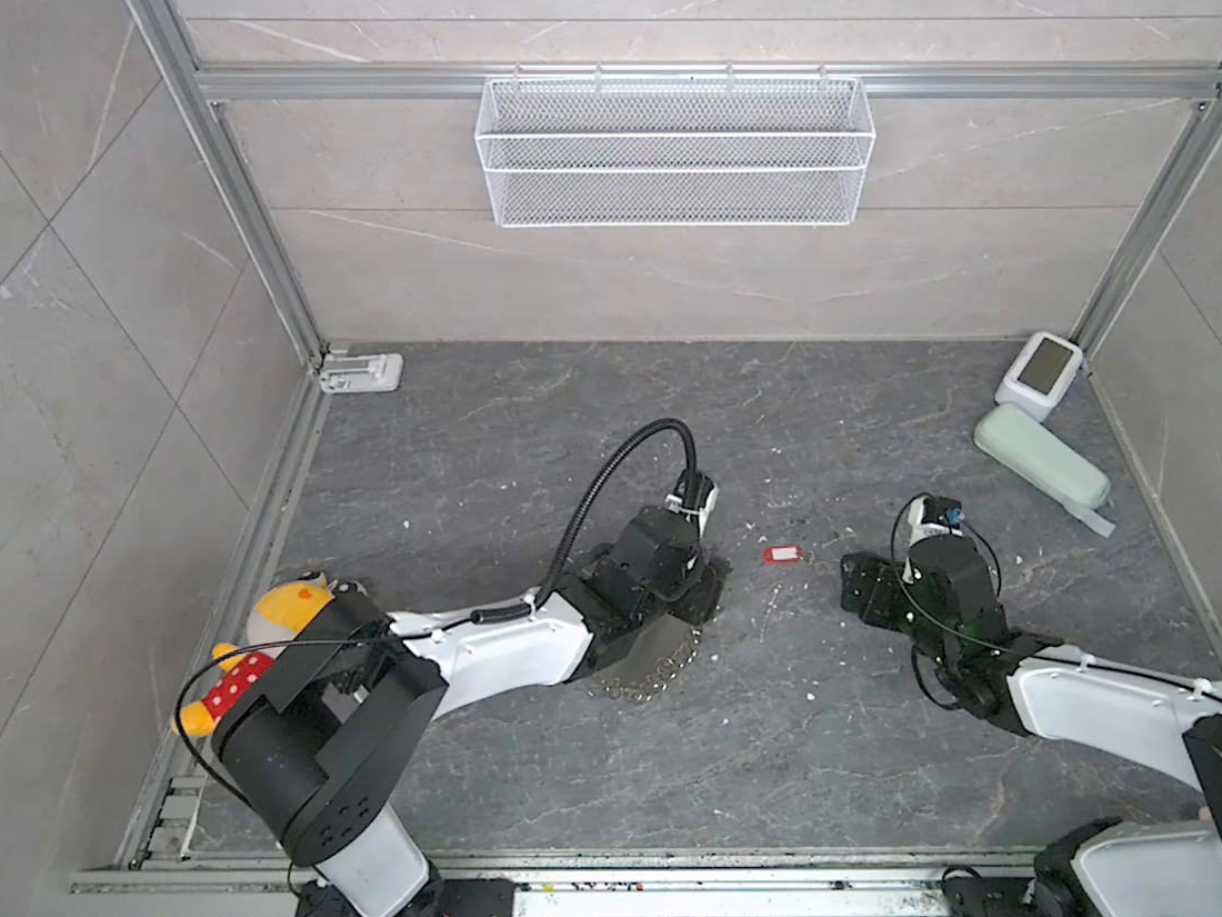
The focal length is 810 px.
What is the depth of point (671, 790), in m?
0.827
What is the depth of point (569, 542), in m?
0.663
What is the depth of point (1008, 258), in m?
1.168
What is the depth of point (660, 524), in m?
0.706
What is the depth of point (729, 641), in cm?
93.1
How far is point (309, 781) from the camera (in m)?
0.448
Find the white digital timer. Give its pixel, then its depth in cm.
(1039, 376), 114.2 cm
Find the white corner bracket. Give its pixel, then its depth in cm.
(344, 371), 117.7 cm
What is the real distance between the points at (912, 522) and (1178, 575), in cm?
46.0
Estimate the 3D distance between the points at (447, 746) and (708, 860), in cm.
29.3
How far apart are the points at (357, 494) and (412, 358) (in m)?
0.244
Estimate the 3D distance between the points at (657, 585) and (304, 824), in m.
0.341
